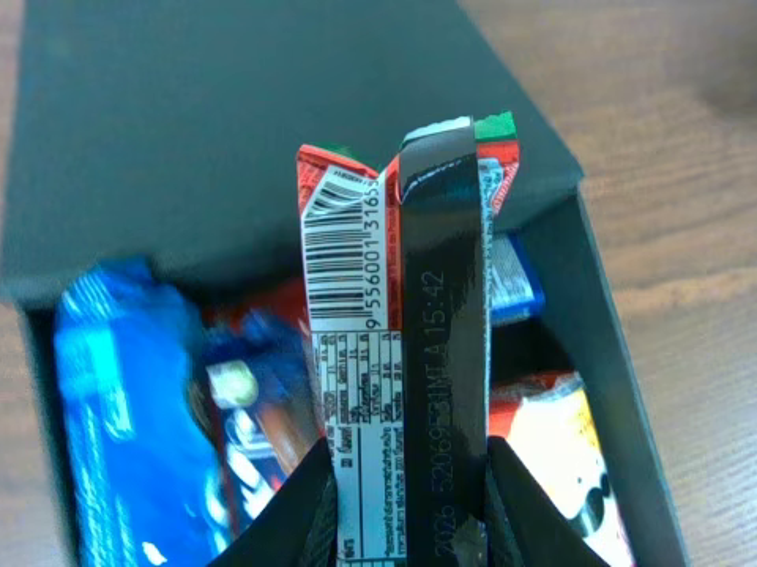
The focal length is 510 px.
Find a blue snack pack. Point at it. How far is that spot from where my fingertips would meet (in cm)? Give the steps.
Where the fingertips would meet: pixel (401, 464), depth ≈ 9.5 cm
Blue snack pack: pixel (128, 337), depth ≈ 15.1 cm
Forward = object depth - fingertip depth = 15.1 - 9.5 = 5.6 cm
Right of the fingertips ≈ -8.1 cm
Down from the fingertips ≈ -1.8 cm
Total distance = sqrt(forward^2 + right^2 + down^2) = sqrt(5.6^2 + (-8.1)^2 + (-1.8)^2) = 10.0 cm
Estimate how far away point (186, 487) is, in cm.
14.9
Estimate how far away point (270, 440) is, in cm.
15.4
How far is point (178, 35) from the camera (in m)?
0.223
